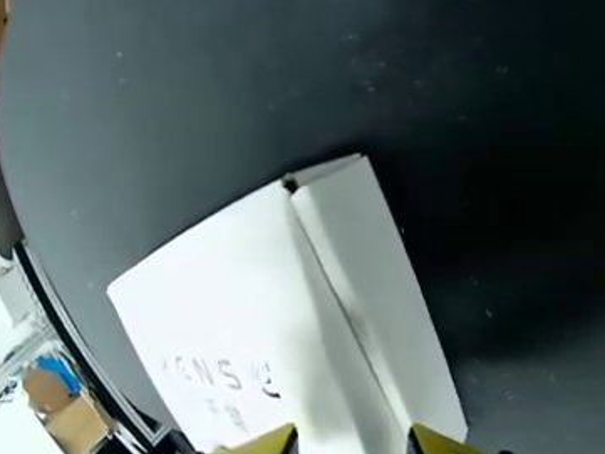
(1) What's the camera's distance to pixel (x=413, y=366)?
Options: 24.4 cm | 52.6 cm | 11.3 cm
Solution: 11.3 cm
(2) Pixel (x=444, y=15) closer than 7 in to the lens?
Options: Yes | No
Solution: Yes
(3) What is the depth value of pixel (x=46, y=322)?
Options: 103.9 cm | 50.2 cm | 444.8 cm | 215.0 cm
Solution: 103.9 cm
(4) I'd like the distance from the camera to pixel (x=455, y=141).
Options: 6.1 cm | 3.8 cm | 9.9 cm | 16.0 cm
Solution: 9.9 cm
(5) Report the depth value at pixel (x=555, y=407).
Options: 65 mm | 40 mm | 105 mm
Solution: 105 mm
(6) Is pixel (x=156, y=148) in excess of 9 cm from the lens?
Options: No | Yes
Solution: Yes
